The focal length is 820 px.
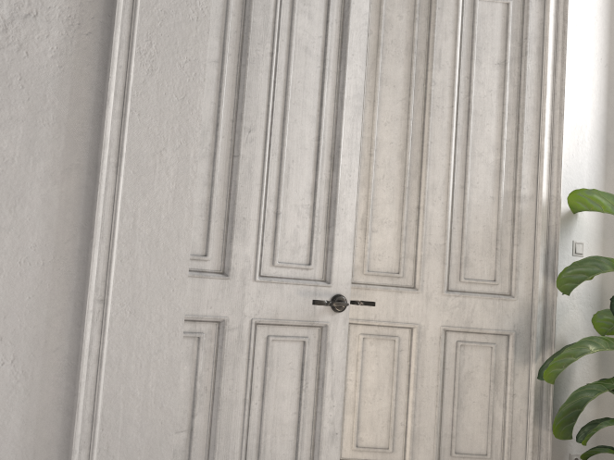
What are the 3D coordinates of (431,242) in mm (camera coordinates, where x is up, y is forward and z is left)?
(-58, 4153, -620)

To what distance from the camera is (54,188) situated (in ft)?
9.87

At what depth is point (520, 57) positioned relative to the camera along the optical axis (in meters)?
4.28

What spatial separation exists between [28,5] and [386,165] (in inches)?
76.3

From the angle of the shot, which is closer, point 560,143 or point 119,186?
point 119,186

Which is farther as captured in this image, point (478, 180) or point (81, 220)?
point (478, 180)

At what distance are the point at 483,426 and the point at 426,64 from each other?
1.84 meters

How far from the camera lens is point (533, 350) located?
164 inches

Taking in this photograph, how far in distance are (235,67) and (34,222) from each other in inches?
41.9

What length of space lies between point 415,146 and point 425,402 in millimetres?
1270

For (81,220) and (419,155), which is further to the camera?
(419,155)

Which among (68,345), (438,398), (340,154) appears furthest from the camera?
(438,398)

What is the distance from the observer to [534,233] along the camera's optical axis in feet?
13.8

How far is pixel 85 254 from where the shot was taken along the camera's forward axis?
3065 mm

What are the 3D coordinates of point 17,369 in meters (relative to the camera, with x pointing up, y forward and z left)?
(-0.50, 2.94, 1.04)

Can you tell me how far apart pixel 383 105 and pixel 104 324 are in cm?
188

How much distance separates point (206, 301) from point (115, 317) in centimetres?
39

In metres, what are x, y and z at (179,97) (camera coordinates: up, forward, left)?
(0.53, 3.26, 0.51)

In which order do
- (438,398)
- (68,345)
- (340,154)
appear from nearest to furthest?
(68,345)
(340,154)
(438,398)

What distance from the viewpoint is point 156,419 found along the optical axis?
10.5 ft

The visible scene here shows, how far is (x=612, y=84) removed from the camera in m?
4.51

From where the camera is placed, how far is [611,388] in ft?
13.1

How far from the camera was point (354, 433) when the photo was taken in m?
4.07
